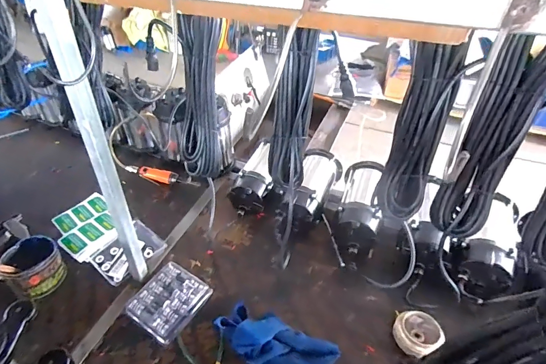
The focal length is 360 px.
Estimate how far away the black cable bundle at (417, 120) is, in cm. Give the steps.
Edges: (442, 44), (399, 219)
Physical size across the line of sight ~ 27.6 cm
Size in pixels = sqrt((442 - 399)**2 + (219 - 44)**2) = 180 px
Depth = focal length * physical size / size in pixels = 360 * 27.6 / 180 = 55.2 cm
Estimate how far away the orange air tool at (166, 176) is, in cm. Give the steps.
Edges: (124, 169), (200, 184)
Physical size across the line of sight ~ 26.7 cm
Size in pixels = sqrt((200 - 124)**2 + (184 - 169)**2) = 77 px
Depth = focal length * physical size / size in pixels = 360 * 26.7 / 77 = 124.8 cm
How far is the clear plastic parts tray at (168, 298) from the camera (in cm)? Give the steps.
Edges: (192, 273), (143, 329)
Physical size across the line of sight ~ 18.0 cm
Size in pixels = sqrt((192 - 143)**2 + (329 - 273)**2) = 74 px
Depth = focal length * physical size / size in pixels = 360 * 18.0 / 74 = 87.6 cm
